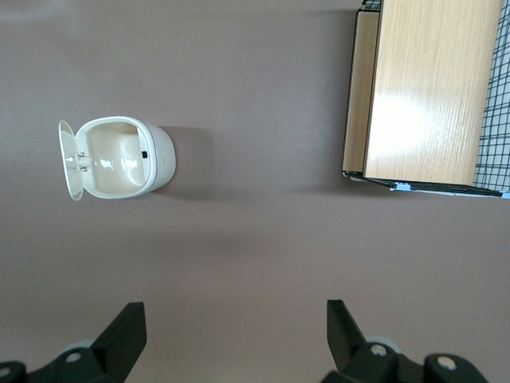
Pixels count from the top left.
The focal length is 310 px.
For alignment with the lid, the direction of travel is left.
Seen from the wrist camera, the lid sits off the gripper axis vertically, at 91 millimetres up.
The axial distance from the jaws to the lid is 307 millimetres.
